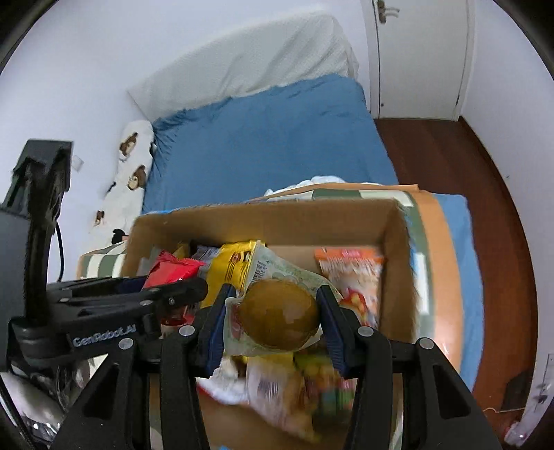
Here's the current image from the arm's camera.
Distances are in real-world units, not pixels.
Query: What's the length of the vector from the point at (x=402, y=107) to the point at (x=163, y=152)?
Result: Going straight from the point at (x=402, y=107) to the point at (x=163, y=152) covers 171.8 cm.
Query: Tell me which of the point at (x=144, y=209) and the point at (x=177, y=228) sits nearer to the lens.
Result: Of the two, the point at (x=144, y=209) and the point at (x=177, y=228), the one nearest the camera is the point at (x=177, y=228).
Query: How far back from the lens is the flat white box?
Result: This photo doesn't show any flat white box.
